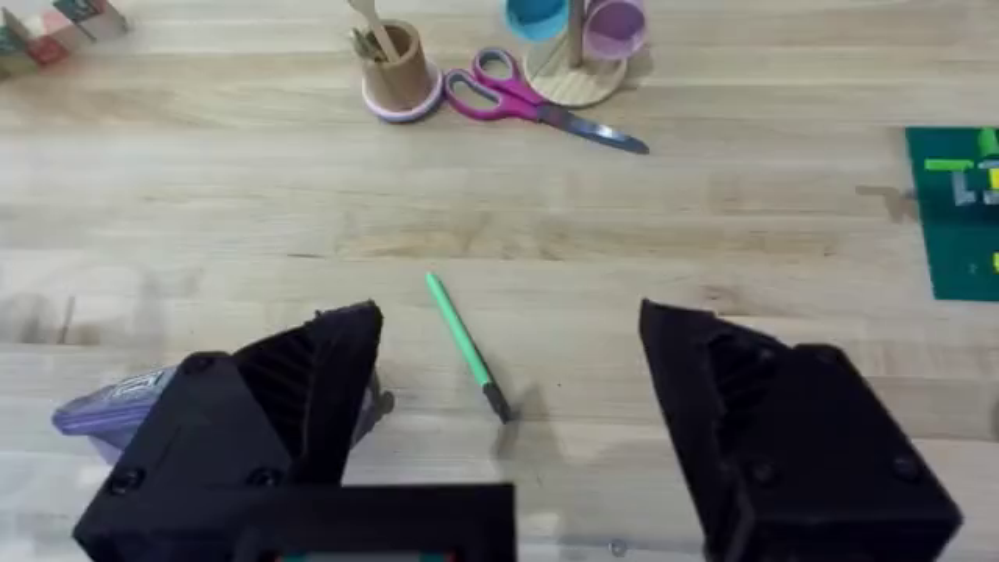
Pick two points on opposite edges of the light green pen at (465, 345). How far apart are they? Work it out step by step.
True span ≈ 14.5 cm
Endpoints: (426, 273), (508, 422)
Span in pixels = √((508 − 426)² + (422 − 273)²) = 170 px
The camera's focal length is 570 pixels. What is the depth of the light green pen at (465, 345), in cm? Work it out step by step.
Distance = focal length × true span / span in pixels = 570 × 14.5 / 170 = 48.6 cm
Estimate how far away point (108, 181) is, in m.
0.56
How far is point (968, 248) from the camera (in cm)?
46.5
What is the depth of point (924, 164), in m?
0.49
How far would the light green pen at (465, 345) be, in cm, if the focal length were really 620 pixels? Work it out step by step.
Distance = focal length × true span / span in pixels = 620 × 14.5 / 170 = 52.9 cm
